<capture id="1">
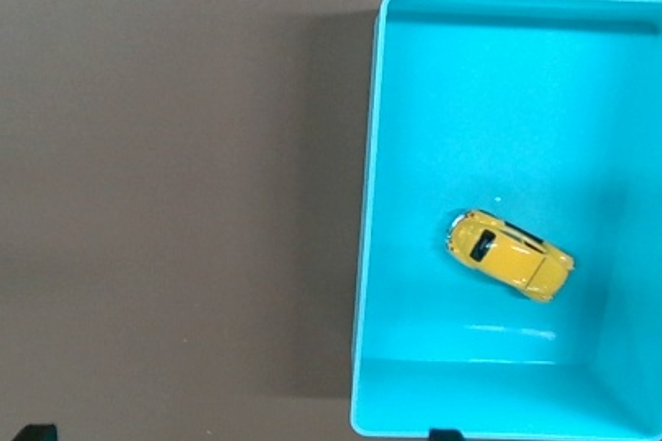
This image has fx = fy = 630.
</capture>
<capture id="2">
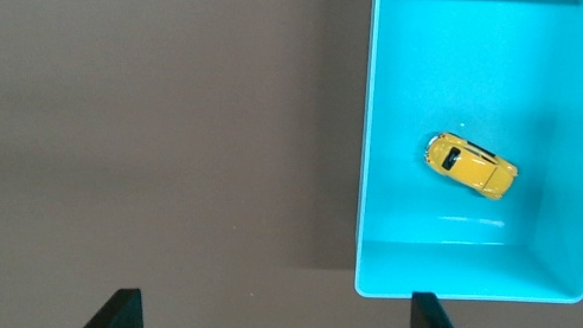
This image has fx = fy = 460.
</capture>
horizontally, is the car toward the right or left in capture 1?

right

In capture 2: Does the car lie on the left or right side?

right

